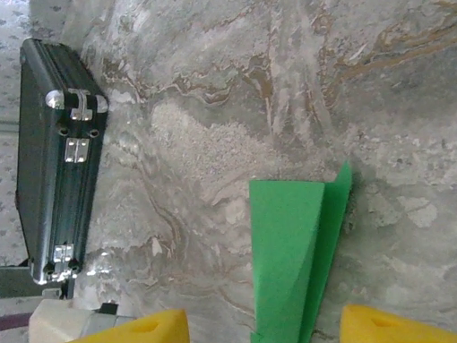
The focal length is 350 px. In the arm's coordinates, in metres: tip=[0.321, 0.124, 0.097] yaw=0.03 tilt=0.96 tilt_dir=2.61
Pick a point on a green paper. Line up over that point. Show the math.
Green paper: at (297, 214)
Spot straight below the gripper: (414, 275)
Offset right in the image: about -0.053 m
Offset up in the image: about 0.026 m
Image right, in the arm's axes = (cos(yaw), sin(yaw)) = (cos(0.03), sin(0.03)) = (1.000, 0.030)
Image up, in the arm's axes = (-sin(yaw), cos(yaw)) = (-0.030, 1.000)
Move = offset right * image right + offset up * image up = -0.053 * (1.000, 0.030) + 0.026 * (-0.030, 1.000) = (-0.054, 0.024) m
Goal = tip + move = (0.321, 0.124) + (-0.054, 0.024) = (0.267, 0.148) m
Length of the move = sqrt((-0.054)^2 + 0.024^2) = 0.059 m
Lined up before the move (within 0.02 m)? 0.059 >= 0.02, so no
